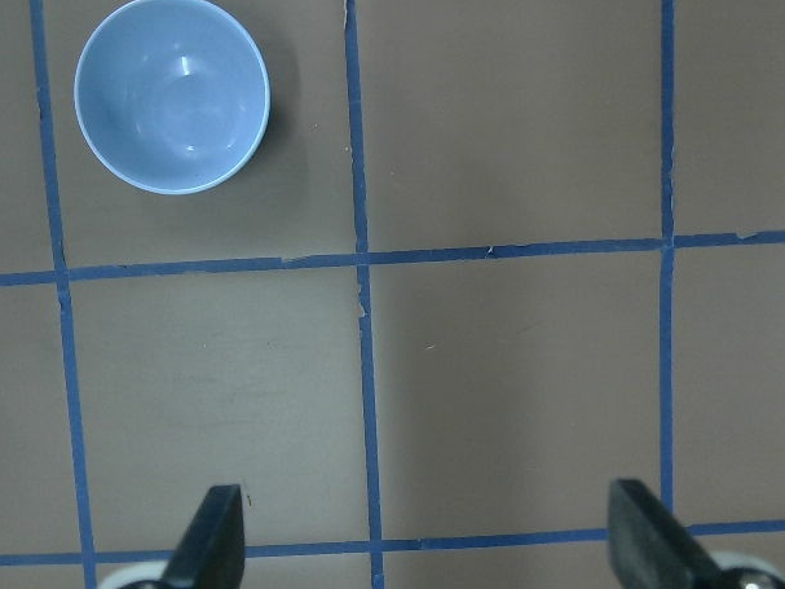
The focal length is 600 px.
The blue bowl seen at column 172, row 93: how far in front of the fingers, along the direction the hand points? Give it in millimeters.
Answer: 316
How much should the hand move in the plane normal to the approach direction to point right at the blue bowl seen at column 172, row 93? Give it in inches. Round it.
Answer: left: 7; up: 6
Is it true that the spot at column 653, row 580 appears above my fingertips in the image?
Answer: no
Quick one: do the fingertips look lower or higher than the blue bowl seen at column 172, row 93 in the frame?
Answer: lower
